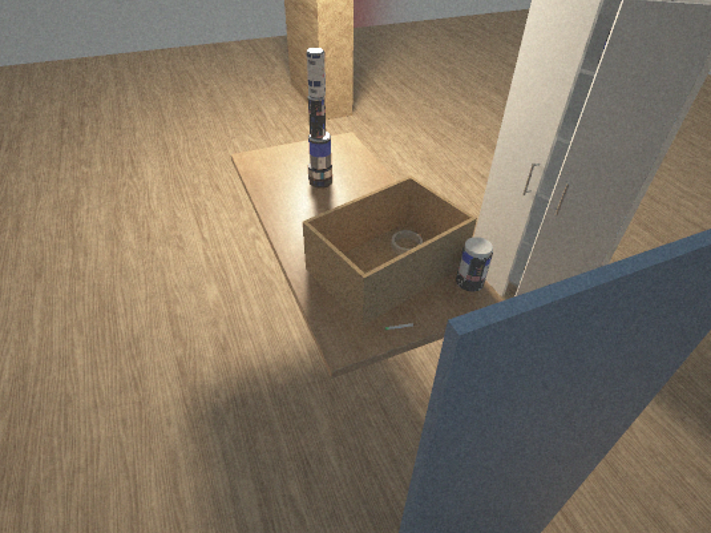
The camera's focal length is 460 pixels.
1. Let me know the depth of the jar at (x=475, y=263).
(A) 199 cm
(B) 119 cm
(B) 119 cm
2. Is the spot at (x=234, y=225) at less than 400 cm from the camera?
(A) No
(B) Yes
(B) Yes
3. Let me know the depth of the spot at (x=631, y=334).
(A) 61 cm
(B) 31 cm
(C) 16 cm
(A) 61 cm
4. Measure the straight-line distance from the can at (x=316, y=117) to the jar at (x=475, y=263).
(A) 34 cm
(B) 68 cm
(C) 136 cm
(B) 68 cm
